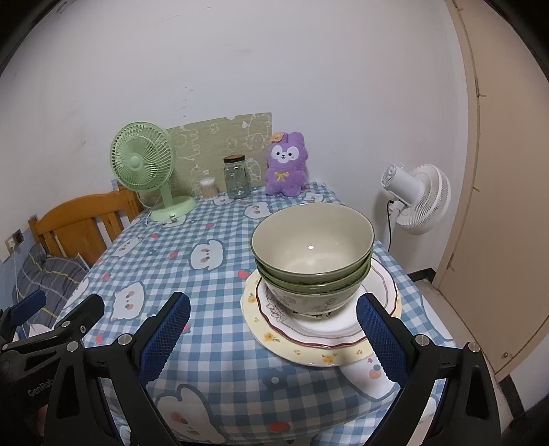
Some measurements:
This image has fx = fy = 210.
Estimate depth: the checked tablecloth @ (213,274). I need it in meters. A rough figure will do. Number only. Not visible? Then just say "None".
0.37

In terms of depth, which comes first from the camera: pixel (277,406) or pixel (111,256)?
pixel (277,406)

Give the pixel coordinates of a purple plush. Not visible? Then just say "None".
(287,165)

